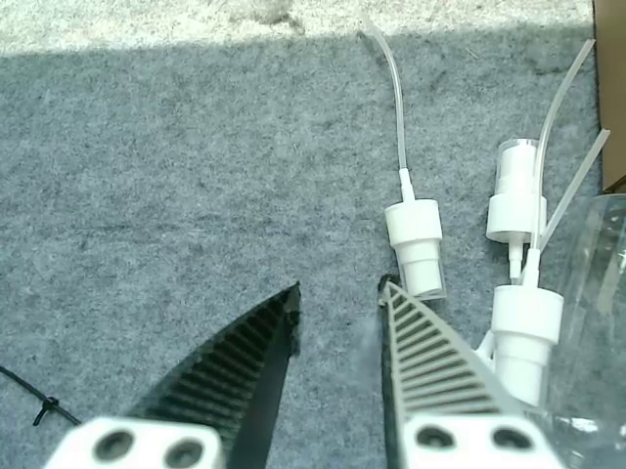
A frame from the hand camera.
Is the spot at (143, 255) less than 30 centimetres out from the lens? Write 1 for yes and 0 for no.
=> 1
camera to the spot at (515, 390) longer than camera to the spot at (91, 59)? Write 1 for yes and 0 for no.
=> 0
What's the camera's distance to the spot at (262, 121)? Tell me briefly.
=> Roughly 22.3 centimetres from the viewpoint.
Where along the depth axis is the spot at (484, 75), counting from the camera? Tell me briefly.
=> About 21.0 centimetres.
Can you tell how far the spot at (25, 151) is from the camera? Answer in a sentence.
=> It's about 24.1 centimetres away.
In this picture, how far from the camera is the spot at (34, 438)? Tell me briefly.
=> 20.5 centimetres.
